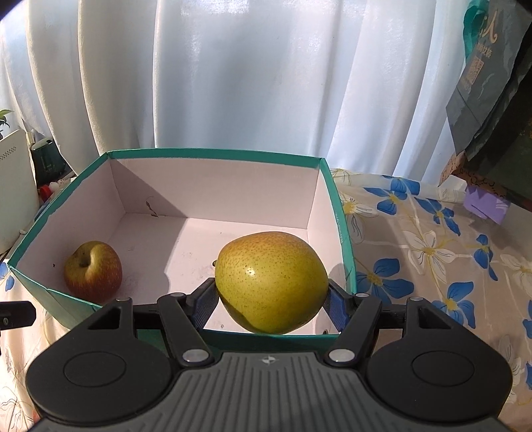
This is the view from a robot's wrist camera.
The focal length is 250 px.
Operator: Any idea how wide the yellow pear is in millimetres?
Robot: Roughly 53 millimeters
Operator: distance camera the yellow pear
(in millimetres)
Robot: Roughly 106 millimeters
